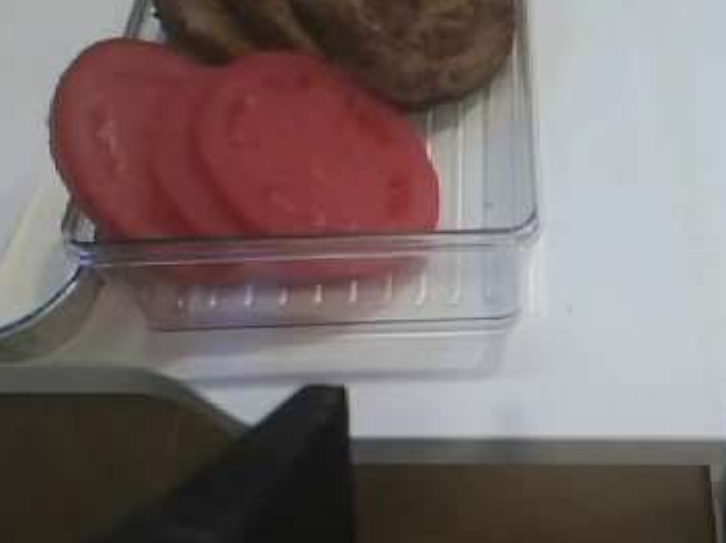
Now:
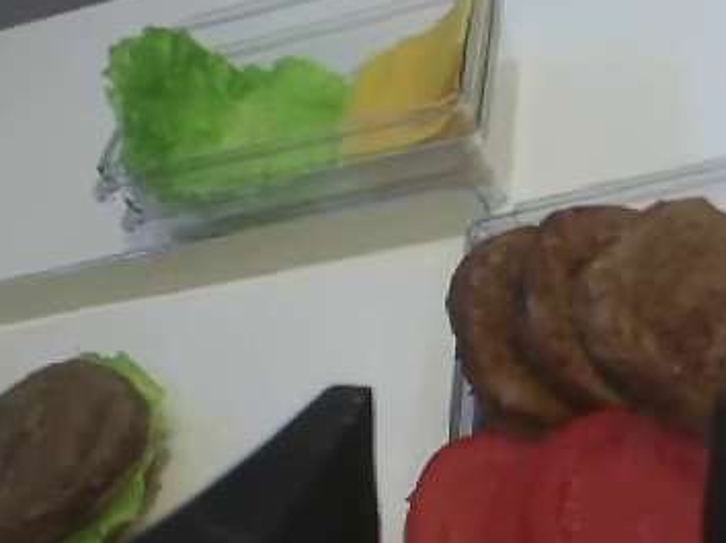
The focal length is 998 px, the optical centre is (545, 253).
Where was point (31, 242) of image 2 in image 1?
out of view
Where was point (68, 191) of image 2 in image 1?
out of view
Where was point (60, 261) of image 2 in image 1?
out of view
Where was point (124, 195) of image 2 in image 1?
out of view
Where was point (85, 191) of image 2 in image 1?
out of view
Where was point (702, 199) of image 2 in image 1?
out of view
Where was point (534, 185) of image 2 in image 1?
out of view
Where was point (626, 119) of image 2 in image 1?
out of view
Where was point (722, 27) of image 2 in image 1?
out of view
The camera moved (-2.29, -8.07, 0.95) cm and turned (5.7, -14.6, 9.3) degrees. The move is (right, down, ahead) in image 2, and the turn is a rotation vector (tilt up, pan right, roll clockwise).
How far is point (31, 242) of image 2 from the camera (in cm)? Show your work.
In image 1: out of view, so can't triangulate
Depth by eye ~ 59.9 cm
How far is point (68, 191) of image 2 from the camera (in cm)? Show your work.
In image 1: out of view, so can't triangulate
Depth by eye ~ 62.6 cm
